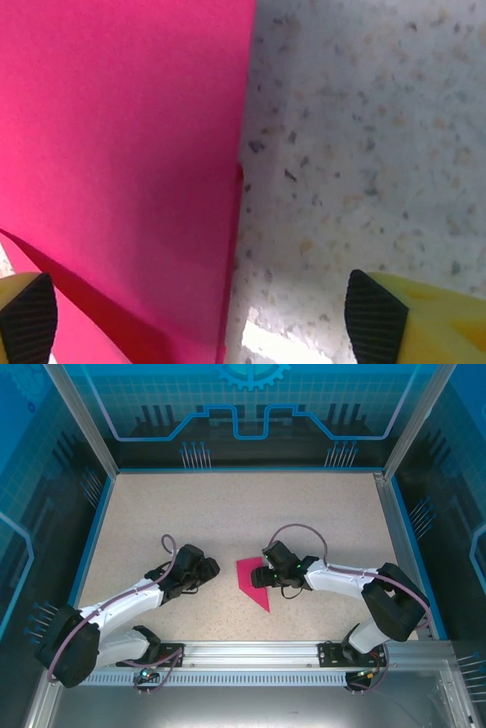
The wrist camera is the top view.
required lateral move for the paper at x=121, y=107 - Left
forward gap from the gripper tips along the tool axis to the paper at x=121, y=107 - 5 cm
